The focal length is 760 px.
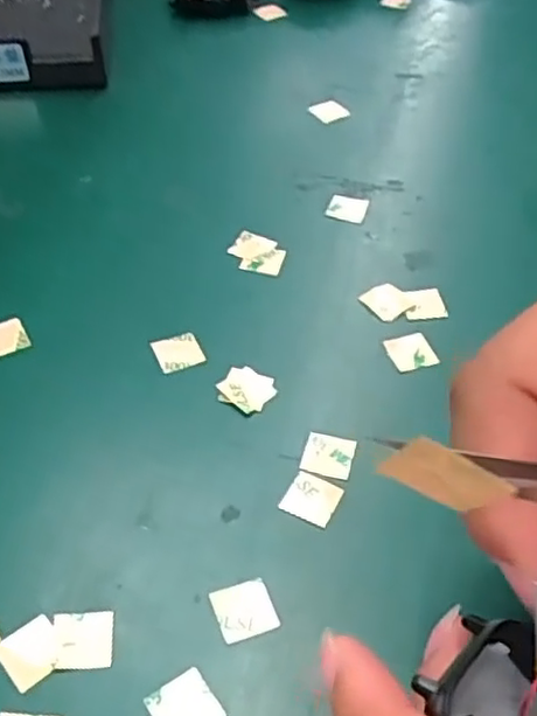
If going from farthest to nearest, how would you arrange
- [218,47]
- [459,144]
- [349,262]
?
1. [218,47]
2. [459,144]
3. [349,262]

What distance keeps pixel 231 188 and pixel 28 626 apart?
20.3cm

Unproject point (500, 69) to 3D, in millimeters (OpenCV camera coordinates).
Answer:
(121, -149, 408)

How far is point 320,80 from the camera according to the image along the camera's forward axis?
38.8 cm

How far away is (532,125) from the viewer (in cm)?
37.8

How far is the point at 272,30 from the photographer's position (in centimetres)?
43.4

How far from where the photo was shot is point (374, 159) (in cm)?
34.8

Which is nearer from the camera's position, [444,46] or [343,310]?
[343,310]

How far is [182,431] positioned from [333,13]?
0.31m

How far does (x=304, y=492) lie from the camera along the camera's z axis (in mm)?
226

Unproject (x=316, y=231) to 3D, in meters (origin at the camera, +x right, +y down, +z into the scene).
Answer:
(0.020, -0.051, 0.313)

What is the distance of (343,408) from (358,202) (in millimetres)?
111

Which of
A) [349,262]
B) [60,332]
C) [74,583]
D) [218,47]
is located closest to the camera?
[74,583]

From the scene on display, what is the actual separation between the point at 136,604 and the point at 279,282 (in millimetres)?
138

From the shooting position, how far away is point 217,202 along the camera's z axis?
1.068 feet

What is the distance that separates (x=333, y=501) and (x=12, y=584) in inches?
3.70

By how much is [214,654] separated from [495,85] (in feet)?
1.06

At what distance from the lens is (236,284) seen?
11.54 inches

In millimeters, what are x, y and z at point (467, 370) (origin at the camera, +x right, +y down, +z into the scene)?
(40, 3, 153)

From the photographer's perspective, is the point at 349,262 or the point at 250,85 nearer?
the point at 349,262

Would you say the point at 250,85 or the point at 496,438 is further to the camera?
the point at 250,85

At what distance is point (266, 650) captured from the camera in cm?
19.4

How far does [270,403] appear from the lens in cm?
25.0
